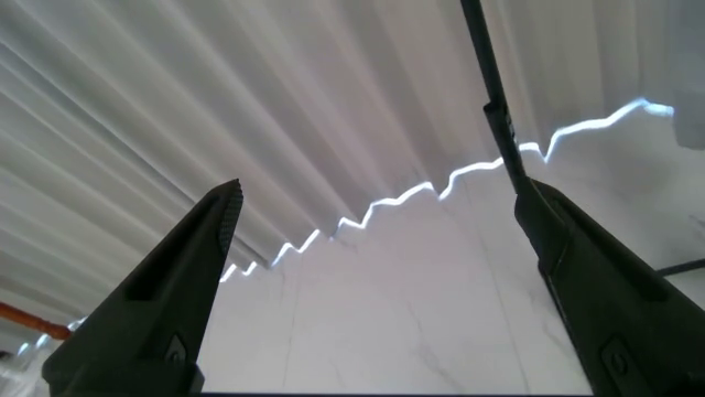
- What is the distance between the camera and point (333, 227)?
- 1.63 m
- Could you figure out which of point (539, 120) and point (671, 189) is farther away?
- point (539, 120)
- Give an estimate of the distance between point (320, 110) and point (310, 90).
- 0.08 m
- Depth reading at point (130, 22)?
- 1.03 m
- Which is more close to camera, point (539, 369) or point (310, 90)?
- point (539, 369)
- Report the depth value at point (320, 110).
- 1.27 m
- I'd like to know the distance between point (539, 369) and point (333, 227).
- 0.97 m
